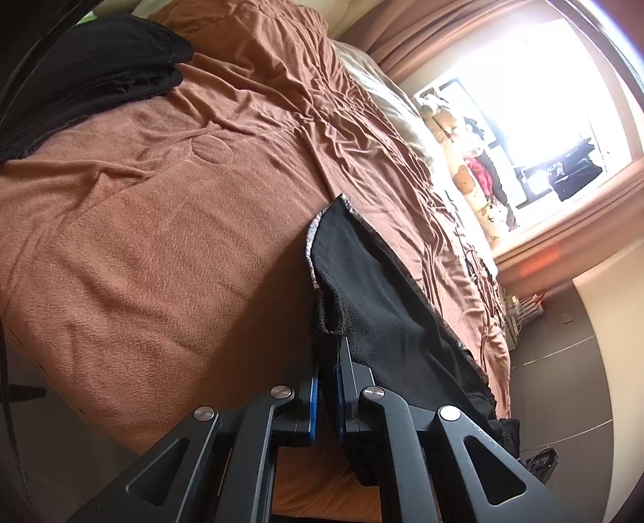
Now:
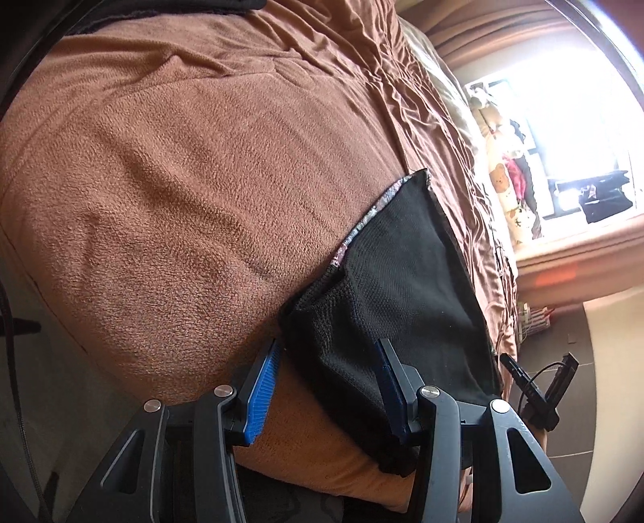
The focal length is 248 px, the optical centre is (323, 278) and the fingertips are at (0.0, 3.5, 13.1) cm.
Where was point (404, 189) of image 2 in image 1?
[324, 223]
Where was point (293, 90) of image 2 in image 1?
[210, 169]
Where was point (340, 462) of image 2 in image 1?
[292, 483]
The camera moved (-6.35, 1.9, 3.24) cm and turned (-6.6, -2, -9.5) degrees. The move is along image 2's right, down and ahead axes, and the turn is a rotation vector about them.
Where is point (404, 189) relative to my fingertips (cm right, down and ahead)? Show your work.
Match in image 1: (324, 223)
Lens distortion: too large to triangulate
Depth by eye: about 27.0 cm
Right of the camera: about 9.6 cm
Down from the camera: about -10.6 cm
Offset = (right, down, depth) - fingertips = (9.6, -10.6, 27.0) - (0.0, 3.5, 13.1) = (9.6, -14.1, 13.9) cm
Between the fingers? no
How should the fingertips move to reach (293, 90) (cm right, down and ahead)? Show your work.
Match in image 1: (210, 169)
Lens distortion: too large to triangulate
Depth by eye: about 18.8 cm
Right of the camera: about -2.9 cm
Down from the camera: about -18.3 cm
Offset = (right, down, depth) - fingertips = (-2.9, -18.3, 18.8) - (0.0, 3.5, 13.1) = (-2.9, -21.8, 5.7) cm
Between the fingers? no
